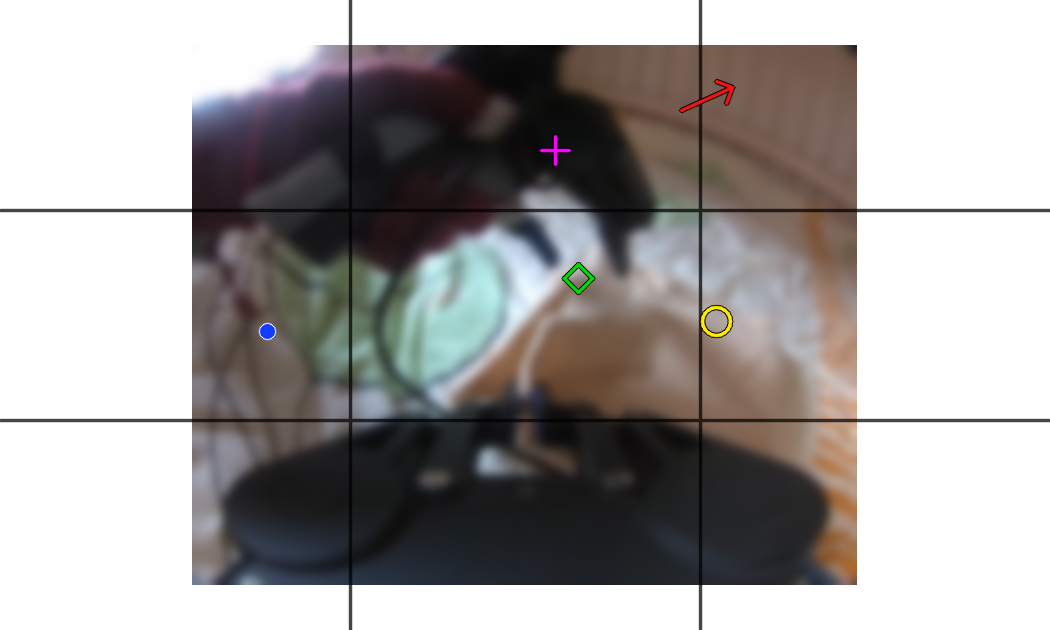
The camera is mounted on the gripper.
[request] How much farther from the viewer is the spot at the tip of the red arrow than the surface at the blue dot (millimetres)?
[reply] 612
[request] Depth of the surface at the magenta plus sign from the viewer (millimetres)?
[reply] 115
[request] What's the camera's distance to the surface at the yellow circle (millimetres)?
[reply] 214
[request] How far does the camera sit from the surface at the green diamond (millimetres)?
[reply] 230
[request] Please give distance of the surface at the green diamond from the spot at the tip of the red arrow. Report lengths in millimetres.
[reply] 1273
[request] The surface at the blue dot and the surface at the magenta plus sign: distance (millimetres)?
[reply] 194
